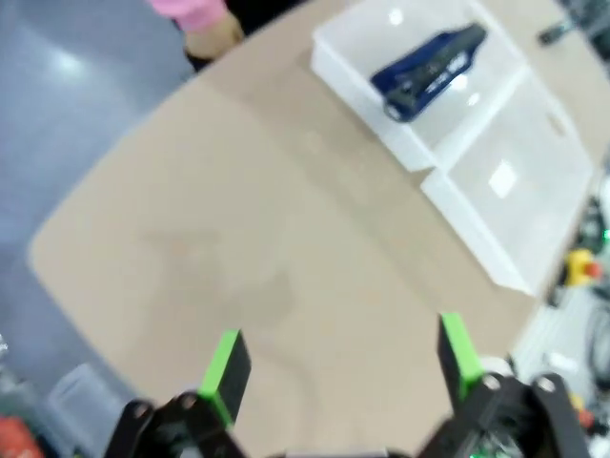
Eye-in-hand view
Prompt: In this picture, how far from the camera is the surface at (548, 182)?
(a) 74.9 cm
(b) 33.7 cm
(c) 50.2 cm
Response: (c)

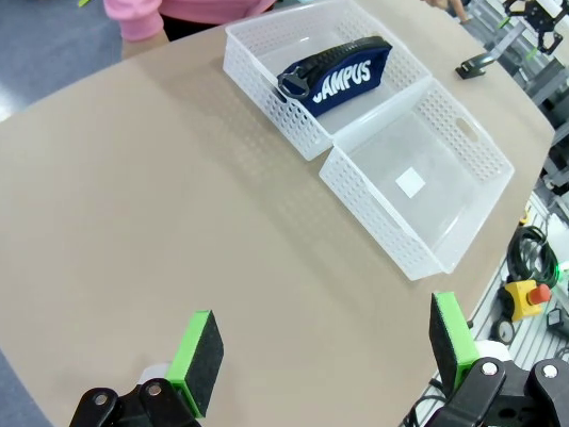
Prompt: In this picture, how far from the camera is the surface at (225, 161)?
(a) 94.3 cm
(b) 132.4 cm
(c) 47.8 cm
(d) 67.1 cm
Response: (c)

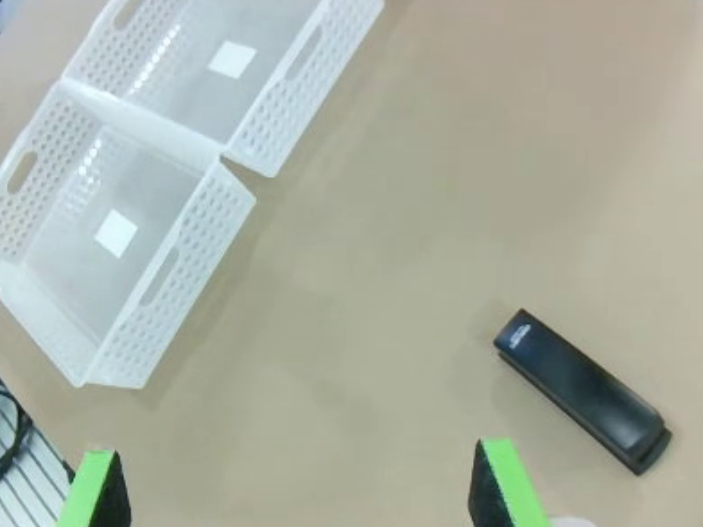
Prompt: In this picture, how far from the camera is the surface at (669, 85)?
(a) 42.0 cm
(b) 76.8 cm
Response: (a)

